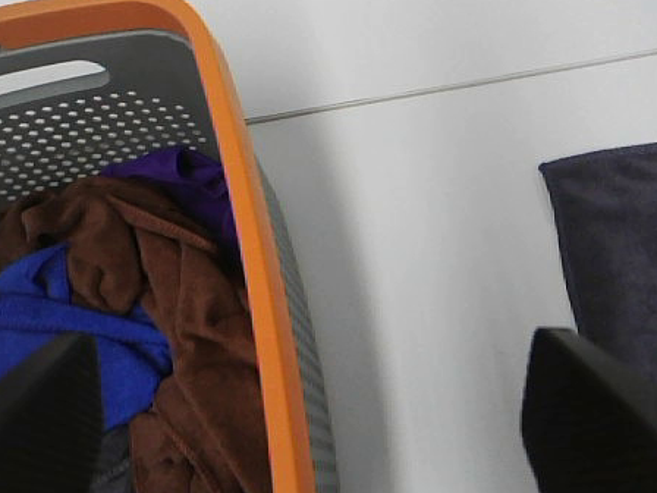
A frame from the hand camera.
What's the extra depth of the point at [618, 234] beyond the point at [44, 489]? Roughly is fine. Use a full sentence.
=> Depth-wise, the point at [618, 234] exceeds the point at [44, 489] by 0.36 meters.
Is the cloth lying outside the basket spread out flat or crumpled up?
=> The part of it in view is lying spread out flat.
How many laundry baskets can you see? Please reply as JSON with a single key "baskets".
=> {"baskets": 1}
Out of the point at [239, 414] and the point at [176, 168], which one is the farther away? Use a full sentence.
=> Out of the point at [239, 414] and the point at [176, 168], the one further from the camera is the point at [176, 168].
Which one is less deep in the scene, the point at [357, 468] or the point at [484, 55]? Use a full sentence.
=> Checking the point at [357, 468] against the point at [484, 55], the one with less depth is the point at [357, 468].
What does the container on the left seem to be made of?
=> Molded plastic
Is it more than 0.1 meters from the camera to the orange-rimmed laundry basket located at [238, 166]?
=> yes
